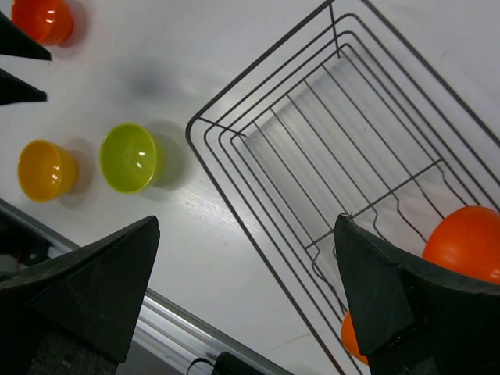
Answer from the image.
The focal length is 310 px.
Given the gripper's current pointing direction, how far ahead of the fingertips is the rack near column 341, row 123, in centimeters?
about 25.9 cm
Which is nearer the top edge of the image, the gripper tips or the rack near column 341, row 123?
the rack near column 341, row 123
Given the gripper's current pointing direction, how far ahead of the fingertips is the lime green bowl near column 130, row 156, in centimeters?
about 28.6 cm
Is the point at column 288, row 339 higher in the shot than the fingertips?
no
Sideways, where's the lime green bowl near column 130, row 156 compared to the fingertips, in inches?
left by 8.2 in
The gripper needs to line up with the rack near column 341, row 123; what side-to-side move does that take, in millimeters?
right by 121 mm
